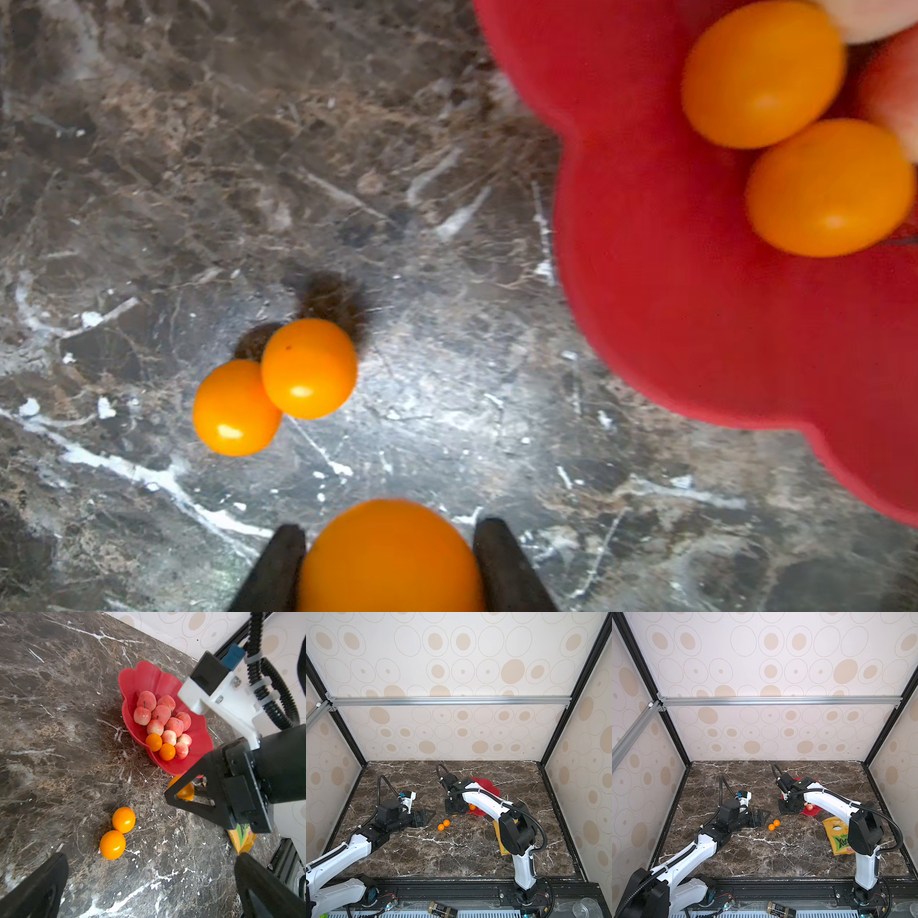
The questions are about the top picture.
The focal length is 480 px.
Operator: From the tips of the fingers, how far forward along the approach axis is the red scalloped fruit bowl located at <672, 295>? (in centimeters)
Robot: About 4.8 cm.
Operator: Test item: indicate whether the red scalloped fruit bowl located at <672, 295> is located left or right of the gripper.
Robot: right
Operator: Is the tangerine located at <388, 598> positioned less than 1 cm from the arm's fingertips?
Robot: no
